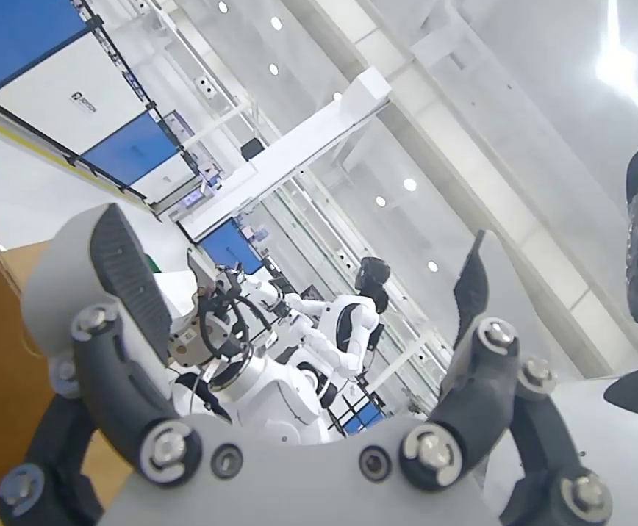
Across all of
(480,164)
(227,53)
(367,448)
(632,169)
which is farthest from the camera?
(227,53)

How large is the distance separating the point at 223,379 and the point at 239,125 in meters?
6.359

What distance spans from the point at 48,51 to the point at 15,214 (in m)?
1.232

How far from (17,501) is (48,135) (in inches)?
154.90

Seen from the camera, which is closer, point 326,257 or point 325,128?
point 325,128

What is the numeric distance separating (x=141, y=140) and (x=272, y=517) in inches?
180.54

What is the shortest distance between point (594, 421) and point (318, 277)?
697.3 centimetres

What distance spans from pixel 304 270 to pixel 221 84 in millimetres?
3932

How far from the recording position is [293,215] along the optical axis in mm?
7097

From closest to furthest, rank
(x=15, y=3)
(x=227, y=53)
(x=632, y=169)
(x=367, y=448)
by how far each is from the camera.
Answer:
(x=367, y=448) < (x=632, y=169) < (x=15, y=3) < (x=227, y=53)

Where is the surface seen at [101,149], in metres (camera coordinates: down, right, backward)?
(-1.230, -2.388, -3.561)

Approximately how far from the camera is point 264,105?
6024mm

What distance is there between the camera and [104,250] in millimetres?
82

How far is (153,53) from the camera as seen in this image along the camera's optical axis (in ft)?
17.651

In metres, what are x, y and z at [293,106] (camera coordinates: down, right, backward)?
(-2.810, -0.442, -6.019)

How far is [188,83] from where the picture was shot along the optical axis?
5.678 m

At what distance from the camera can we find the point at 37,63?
220.3cm

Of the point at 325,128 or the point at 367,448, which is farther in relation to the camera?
the point at 325,128

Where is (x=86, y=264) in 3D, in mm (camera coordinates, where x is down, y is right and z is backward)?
(1, -52, -76)

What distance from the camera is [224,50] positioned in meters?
5.673

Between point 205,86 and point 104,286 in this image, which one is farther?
point 205,86

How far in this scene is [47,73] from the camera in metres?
2.329

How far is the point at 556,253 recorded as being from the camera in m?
4.762
